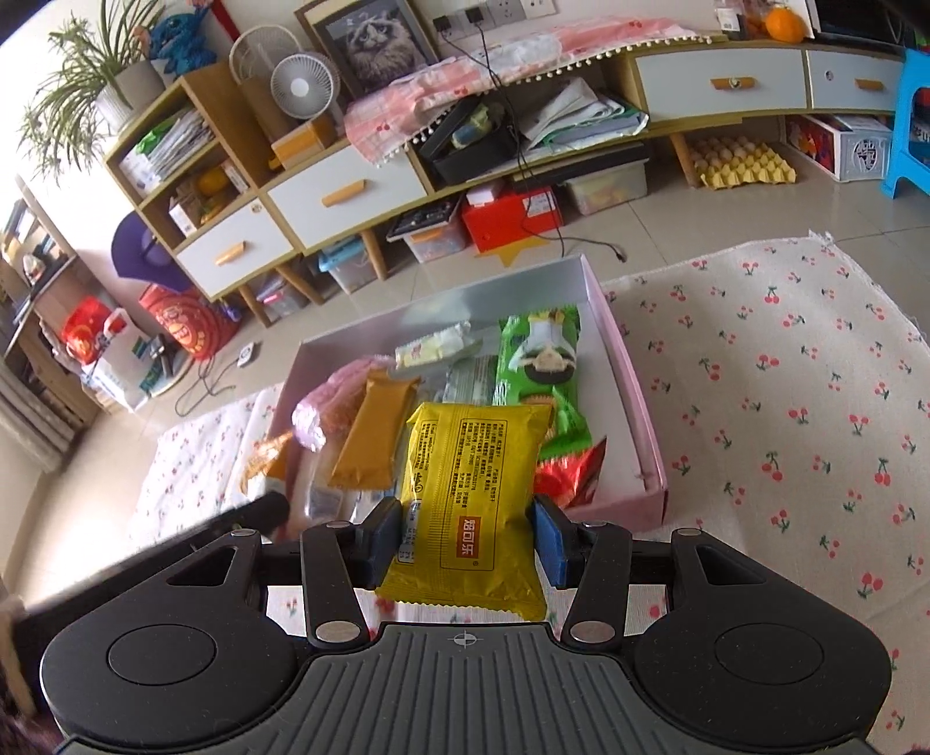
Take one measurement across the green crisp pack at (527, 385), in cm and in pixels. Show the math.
True span ≈ 4.7 cm
Opposite edges: (495, 389), (576, 381)
Span in the image = √((576 − 495)² + (389 − 381)²) = 81 px
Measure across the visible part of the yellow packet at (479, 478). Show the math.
True span ≈ 6.7 cm
Opposite edges: (460, 606), (490, 406)
Span in the image = √((490 − 460)² + (606 − 406)²) = 202 px
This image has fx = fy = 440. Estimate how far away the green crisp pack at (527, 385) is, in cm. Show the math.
Distance from the camera = focal length × true span ÷ span in the image = 440 × 4.7 ÷ 81 = 25.5 cm
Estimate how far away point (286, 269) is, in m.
1.120
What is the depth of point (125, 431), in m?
1.437
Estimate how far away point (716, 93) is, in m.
0.671
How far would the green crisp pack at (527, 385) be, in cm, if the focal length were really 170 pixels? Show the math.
Distance from the camera = focal length × true span ÷ span in the image = 170 × 4.7 ÷ 81 = 9.9 cm
